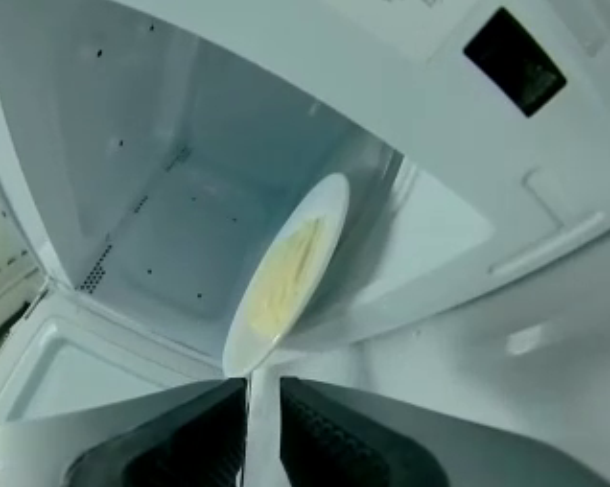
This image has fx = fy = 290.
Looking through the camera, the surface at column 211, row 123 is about 356 mm away.
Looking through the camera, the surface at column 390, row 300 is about 125 mm away.
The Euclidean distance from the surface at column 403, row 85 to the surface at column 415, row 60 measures 6 mm.
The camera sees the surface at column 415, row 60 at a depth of 53 mm.
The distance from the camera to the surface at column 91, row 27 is 108 mm.
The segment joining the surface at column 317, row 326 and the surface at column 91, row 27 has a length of 214 mm.
